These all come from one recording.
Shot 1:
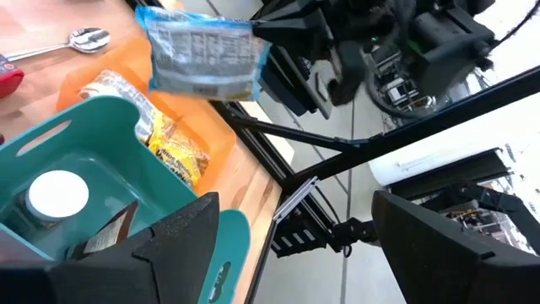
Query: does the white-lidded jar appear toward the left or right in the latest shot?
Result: Left
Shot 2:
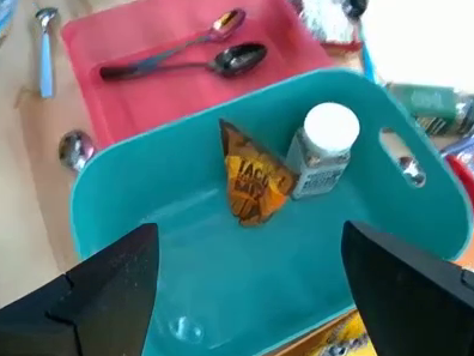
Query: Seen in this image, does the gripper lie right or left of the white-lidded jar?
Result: Left
